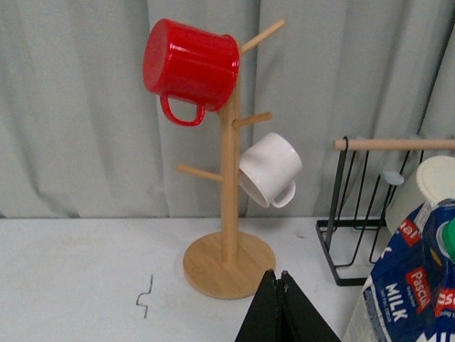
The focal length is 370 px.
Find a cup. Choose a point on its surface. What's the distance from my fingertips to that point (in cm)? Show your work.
Where the fingertips would meet: pixel (268, 273), depth ≈ 10.2 cm
Cup: pixel (191, 63), depth ≈ 31.6 cm
Ahead = object depth - fingertip depth = 31.6 - 10.2 = 21.4 cm
Right of the fingertips ≈ -4.8 cm
Down from the fingertips ≈ -13.7 cm
Straight-line distance = √(ahead² + right² + down²) = √(21.4² + (-4.8)² + (-13.7)²) = 25.9 cm
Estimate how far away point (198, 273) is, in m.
0.475
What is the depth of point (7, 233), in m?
0.561
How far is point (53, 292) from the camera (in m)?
0.463
